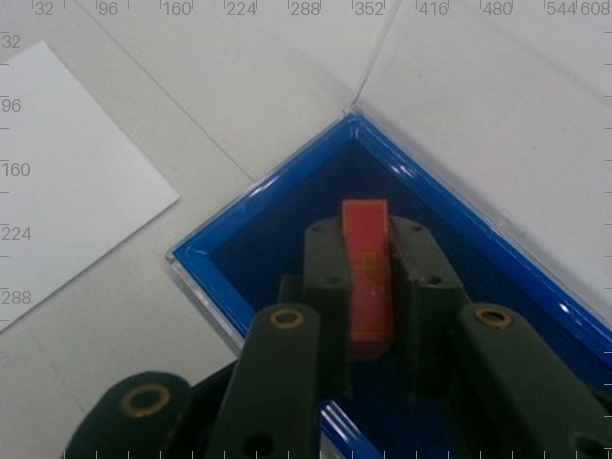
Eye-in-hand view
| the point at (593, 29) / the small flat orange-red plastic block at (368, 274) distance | 18.8 centimeters |
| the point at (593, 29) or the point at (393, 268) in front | The point at (393, 268) |
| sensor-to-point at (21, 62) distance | 18.7 centimeters |
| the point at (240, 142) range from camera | 16.9 centimeters |
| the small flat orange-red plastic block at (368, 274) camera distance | 9.3 centimeters |
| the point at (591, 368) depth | 12.0 centimeters |
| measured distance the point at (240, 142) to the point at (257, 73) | 3.6 centimeters |
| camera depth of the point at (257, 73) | 18.3 centimeters |
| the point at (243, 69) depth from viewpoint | 18.4 centimeters |
